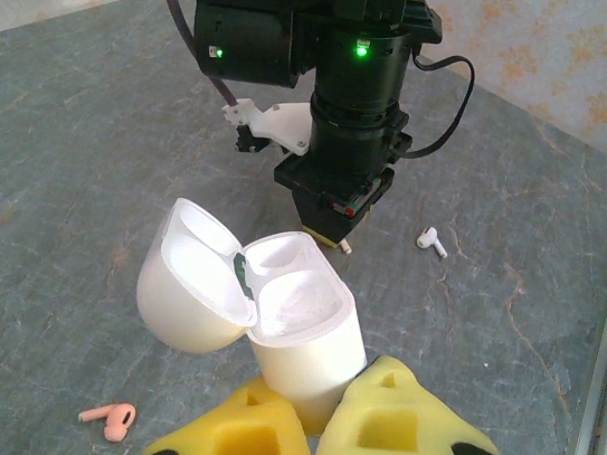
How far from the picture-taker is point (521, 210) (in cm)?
48.8

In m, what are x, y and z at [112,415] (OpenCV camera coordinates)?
(-0.117, 0.115, 0.269)

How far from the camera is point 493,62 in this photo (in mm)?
679

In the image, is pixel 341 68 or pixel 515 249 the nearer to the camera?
pixel 341 68

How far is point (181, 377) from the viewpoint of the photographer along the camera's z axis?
11.86 inches

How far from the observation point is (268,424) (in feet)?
0.228

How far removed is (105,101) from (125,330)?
272 mm

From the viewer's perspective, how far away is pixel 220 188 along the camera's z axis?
0.420 meters

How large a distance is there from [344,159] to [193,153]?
0.200 meters

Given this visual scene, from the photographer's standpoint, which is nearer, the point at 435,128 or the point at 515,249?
the point at 515,249

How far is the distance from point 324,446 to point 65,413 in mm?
274

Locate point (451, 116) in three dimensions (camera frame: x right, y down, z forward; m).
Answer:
(0.198, -0.148, 0.585)

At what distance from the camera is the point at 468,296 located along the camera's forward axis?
1.296ft

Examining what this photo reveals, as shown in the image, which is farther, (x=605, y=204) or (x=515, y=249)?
(x=605, y=204)

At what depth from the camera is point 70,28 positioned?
1.780 feet

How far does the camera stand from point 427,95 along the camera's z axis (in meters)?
0.610

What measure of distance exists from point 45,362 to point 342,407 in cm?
28.8

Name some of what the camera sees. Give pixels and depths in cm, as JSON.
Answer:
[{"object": "white charging case", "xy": [300, 337], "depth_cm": 7.8}]
